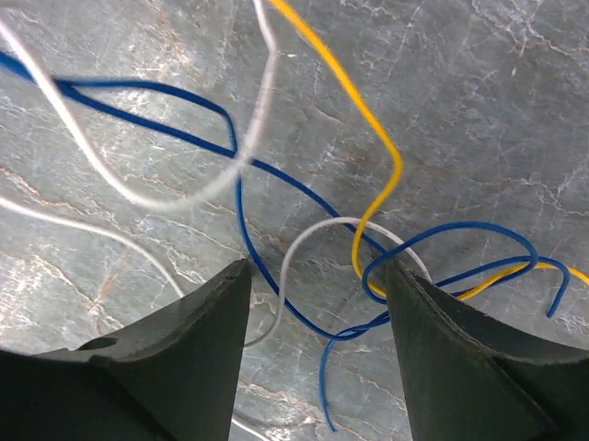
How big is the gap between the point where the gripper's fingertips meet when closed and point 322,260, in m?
0.005

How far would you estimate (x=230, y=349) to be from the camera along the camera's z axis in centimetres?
11.5

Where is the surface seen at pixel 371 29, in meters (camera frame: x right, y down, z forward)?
(0.025, -0.061, 0.126)

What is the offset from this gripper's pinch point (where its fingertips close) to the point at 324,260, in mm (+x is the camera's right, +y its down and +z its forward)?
(3, -2, 4)

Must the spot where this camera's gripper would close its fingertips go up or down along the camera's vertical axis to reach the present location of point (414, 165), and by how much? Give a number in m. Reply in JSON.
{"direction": "up", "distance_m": 0.037}

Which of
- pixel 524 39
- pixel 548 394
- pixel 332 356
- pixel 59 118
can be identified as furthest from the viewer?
pixel 332 356

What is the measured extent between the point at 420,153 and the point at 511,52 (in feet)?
0.140

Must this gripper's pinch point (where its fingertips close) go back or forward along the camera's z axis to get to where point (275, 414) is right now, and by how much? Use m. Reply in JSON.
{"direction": "forward", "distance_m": 0.030}

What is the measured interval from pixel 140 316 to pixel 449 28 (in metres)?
0.158

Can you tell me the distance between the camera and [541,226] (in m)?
0.140

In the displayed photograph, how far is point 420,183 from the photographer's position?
0.140m

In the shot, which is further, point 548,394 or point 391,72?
point 391,72

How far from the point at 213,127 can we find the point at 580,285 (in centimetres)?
15.1

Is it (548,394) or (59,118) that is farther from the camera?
(59,118)

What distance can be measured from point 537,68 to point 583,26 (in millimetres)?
17

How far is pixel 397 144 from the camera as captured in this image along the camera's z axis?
5.36 inches

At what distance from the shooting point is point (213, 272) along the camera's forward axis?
15.9 centimetres

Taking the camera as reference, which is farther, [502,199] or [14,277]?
[14,277]

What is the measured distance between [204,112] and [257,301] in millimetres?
75

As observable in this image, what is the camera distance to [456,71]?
0.416ft

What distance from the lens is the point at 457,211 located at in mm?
141

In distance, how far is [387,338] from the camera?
16.1cm

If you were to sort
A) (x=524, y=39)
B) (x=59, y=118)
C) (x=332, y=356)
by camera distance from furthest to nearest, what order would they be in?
(x=332, y=356) → (x=59, y=118) → (x=524, y=39)

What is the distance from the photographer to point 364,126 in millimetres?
135

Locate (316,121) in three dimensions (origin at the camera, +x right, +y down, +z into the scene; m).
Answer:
(0.008, -0.034, 0.137)

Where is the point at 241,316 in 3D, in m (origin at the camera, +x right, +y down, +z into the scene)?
(-0.017, 0.031, 0.130)
